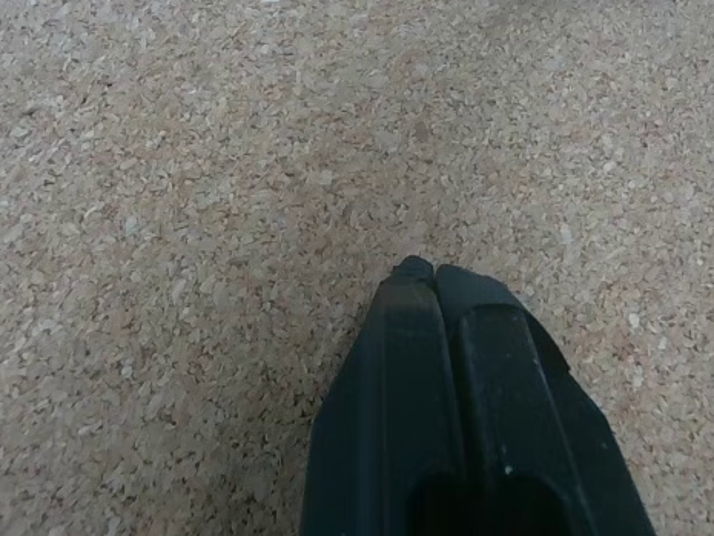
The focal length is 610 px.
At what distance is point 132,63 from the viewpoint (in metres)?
0.124

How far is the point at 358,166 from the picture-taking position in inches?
4.64

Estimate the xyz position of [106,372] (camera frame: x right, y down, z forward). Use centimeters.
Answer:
(-4.1, 1.7, 10.4)

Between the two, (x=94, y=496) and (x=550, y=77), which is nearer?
(x=94, y=496)

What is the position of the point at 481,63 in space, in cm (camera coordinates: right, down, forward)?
(2.7, -4.4, 12.7)

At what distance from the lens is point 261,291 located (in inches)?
4.29

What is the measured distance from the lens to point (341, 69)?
12.5cm

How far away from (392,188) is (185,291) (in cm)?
4.2

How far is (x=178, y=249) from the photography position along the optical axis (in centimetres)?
11.1

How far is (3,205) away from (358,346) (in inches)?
2.98

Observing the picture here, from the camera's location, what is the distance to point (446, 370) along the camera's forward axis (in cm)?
6.8

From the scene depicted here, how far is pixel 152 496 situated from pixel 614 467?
0.070 meters

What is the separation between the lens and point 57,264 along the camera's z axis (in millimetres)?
110

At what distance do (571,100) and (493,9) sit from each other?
0.092ft

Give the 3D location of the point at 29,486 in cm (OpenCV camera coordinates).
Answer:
(-5.0, 3.3, 9.8)

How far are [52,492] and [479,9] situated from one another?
0.123m

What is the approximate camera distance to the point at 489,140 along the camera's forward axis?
121 mm

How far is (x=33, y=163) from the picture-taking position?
0.116m

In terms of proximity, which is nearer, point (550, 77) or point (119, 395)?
point (119, 395)

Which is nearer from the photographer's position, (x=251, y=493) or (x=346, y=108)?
(x=251, y=493)

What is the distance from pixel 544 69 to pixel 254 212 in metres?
0.069
